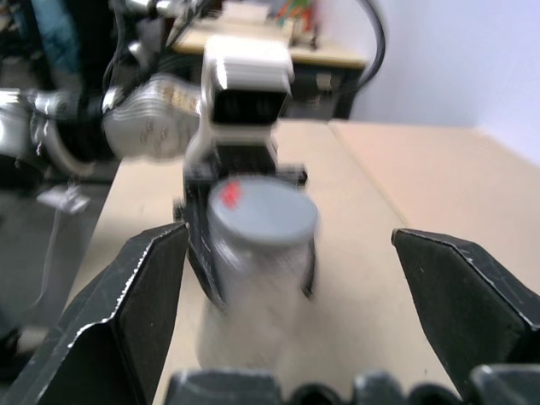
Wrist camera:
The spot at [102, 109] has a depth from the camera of 27 cm.
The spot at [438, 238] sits 8 cm from the camera.
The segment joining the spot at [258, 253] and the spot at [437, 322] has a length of 7 cm.
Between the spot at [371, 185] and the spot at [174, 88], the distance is 36 cm.
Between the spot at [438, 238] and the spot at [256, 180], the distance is 10 cm.
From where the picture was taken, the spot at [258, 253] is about 14 cm away.
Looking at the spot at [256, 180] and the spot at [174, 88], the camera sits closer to the spot at [256, 180].
